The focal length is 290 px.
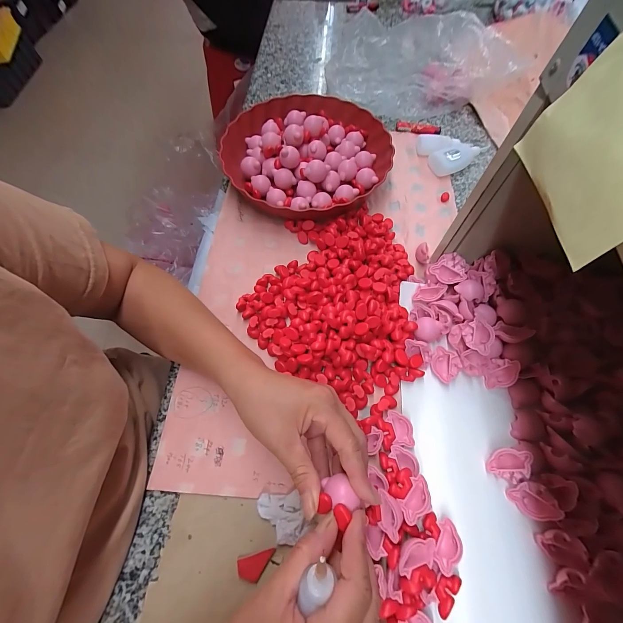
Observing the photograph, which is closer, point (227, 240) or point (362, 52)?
point (227, 240)

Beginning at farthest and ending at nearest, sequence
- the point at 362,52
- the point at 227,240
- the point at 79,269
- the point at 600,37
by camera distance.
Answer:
the point at 362,52 → the point at 227,240 → the point at 79,269 → the point at 600,37

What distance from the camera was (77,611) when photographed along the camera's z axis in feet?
0.734

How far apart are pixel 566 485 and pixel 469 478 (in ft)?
0.247

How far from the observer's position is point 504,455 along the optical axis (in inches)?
10.76

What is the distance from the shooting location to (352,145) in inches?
17.67

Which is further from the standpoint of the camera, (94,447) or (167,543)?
(167,543)

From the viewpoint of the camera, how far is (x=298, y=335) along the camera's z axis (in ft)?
1.095

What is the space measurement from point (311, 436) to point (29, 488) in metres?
0.195

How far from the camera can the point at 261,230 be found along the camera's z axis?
1.392 ft

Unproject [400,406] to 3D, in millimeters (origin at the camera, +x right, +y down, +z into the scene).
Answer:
(96, 103, 317)

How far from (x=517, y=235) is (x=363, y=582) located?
1.099 feet

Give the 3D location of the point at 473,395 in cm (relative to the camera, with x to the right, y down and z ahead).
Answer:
(17.1, 8.9, 31.0)

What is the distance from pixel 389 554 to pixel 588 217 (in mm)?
279

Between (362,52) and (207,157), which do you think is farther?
(207,157)

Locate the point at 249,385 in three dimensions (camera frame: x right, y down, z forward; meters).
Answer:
(-0.052, 0.062, 0.246)

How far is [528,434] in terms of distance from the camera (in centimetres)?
28.8

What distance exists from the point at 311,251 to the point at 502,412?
0.937 feet

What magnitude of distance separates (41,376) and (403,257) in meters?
0.370

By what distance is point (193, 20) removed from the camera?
4.138 ft

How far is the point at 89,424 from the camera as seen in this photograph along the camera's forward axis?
0.714ft

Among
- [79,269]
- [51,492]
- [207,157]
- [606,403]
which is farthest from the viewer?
[207,157]

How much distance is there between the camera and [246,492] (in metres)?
0.283
